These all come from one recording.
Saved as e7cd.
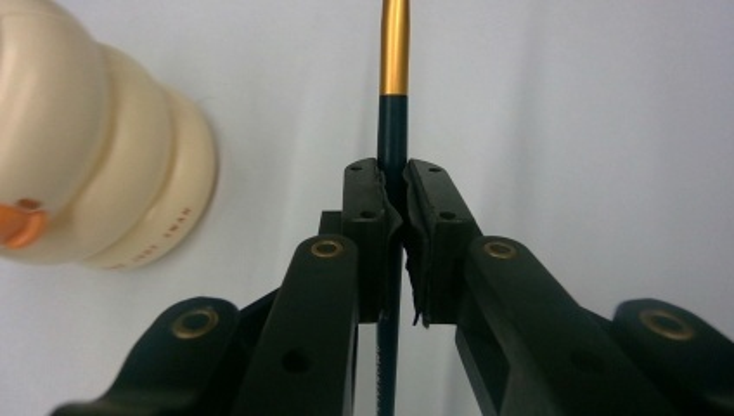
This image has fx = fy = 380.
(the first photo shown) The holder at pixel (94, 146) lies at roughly 13.5 cm from the camera.
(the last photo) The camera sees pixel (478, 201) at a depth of 16.6 cm.
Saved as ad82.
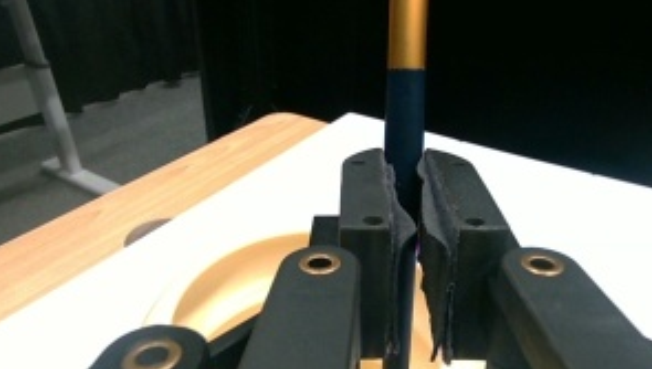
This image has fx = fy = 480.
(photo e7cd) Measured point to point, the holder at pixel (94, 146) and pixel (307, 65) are 11.2 cm apart.
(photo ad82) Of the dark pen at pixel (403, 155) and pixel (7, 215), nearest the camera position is the dark pen at pixel (403, 155).
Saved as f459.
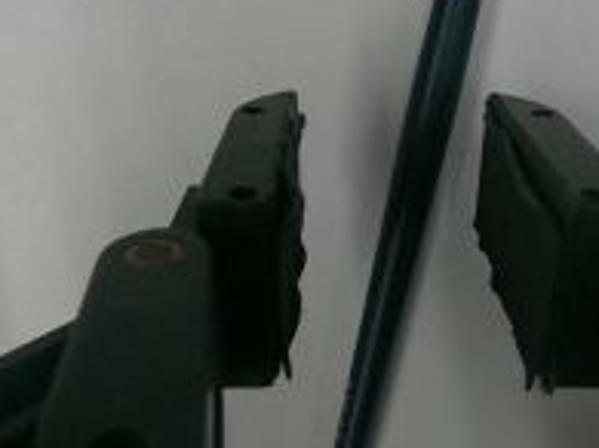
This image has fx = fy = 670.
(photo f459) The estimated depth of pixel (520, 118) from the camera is 8.9 cm.
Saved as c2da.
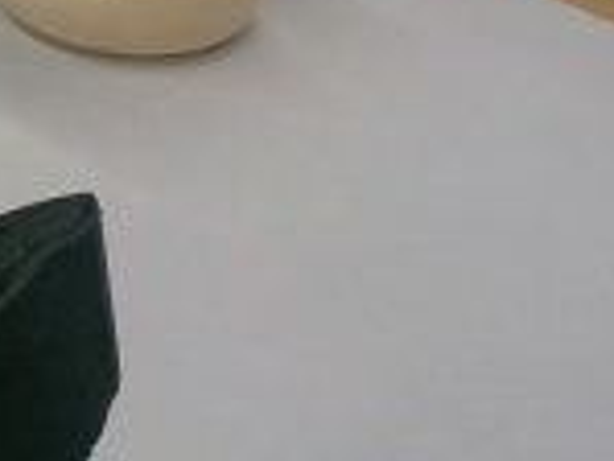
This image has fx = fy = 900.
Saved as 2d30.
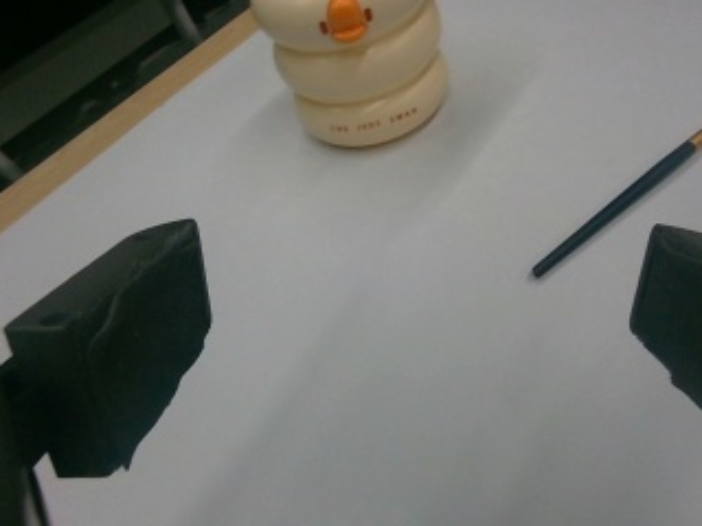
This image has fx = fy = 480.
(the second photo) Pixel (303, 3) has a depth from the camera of 120.6 cm.
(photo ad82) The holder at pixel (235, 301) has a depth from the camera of 17.1 cm.
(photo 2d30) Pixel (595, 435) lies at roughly 16.5 cm from the camera.
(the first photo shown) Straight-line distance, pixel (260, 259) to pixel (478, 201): 10.8 cm.
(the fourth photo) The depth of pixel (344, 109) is 34.1 cm.
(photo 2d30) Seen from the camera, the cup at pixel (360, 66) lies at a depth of 25.6 cm.
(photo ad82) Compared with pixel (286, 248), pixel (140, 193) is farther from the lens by 25.4 cm.
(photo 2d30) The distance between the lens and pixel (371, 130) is 28.5 cm.
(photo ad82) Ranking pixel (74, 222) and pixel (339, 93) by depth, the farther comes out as pixel (339, 93).
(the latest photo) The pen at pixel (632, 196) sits 22.0 cm from the camera.
